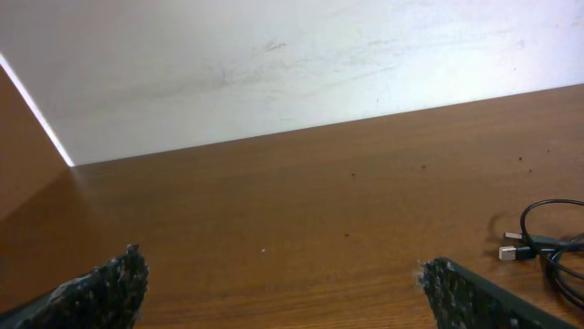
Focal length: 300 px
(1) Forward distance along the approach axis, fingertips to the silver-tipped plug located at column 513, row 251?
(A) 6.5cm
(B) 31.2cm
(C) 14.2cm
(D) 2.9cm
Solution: C
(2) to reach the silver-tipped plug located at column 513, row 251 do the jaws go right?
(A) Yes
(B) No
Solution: A
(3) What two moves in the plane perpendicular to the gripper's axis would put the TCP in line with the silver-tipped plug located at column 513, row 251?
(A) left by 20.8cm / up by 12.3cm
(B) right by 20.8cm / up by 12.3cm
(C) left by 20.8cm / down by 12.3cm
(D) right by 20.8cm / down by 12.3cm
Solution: D
